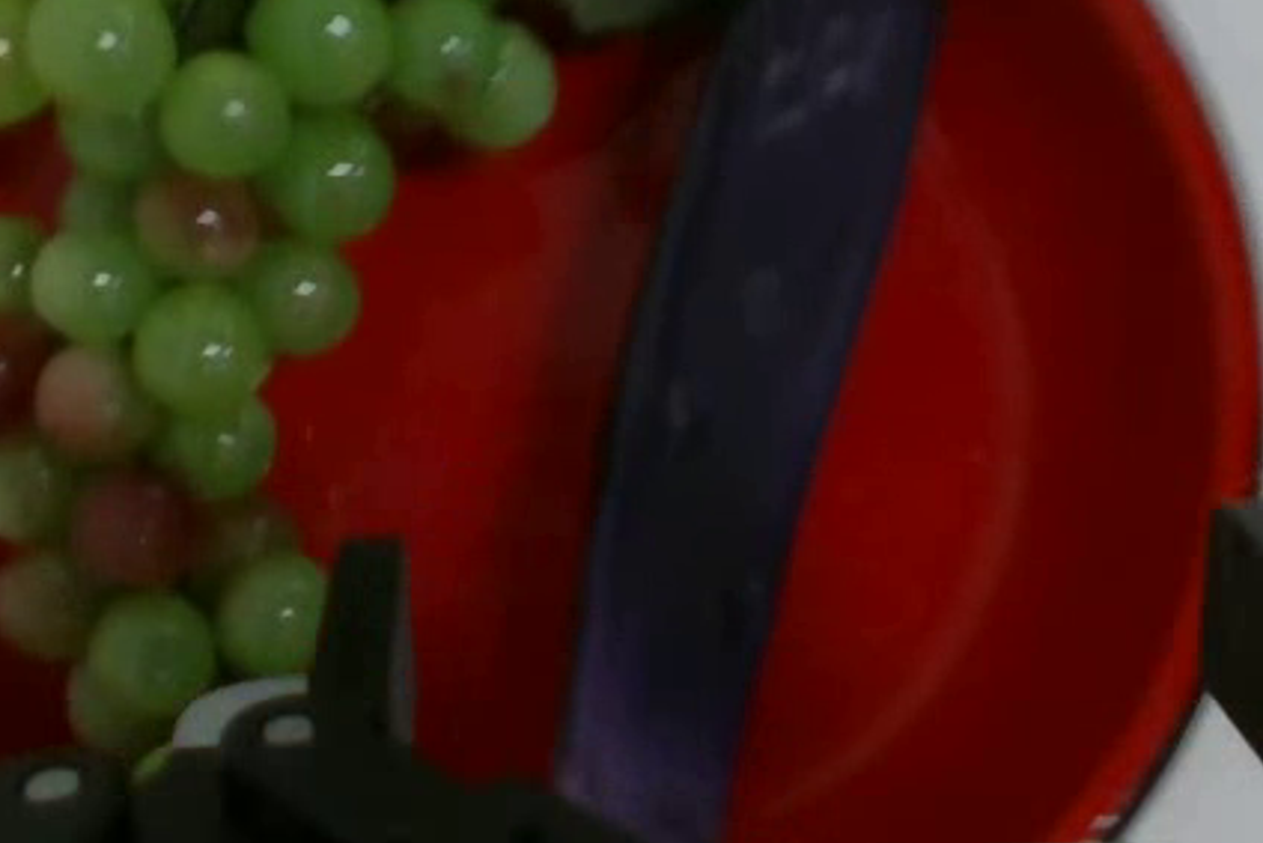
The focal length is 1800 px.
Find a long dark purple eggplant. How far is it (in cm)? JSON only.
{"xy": [775, 233], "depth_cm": 28.1}
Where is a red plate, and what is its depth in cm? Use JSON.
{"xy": [978, 680], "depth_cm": 28.8}
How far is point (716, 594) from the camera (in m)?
0.27
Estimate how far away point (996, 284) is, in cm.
31.1
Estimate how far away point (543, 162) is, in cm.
31.5
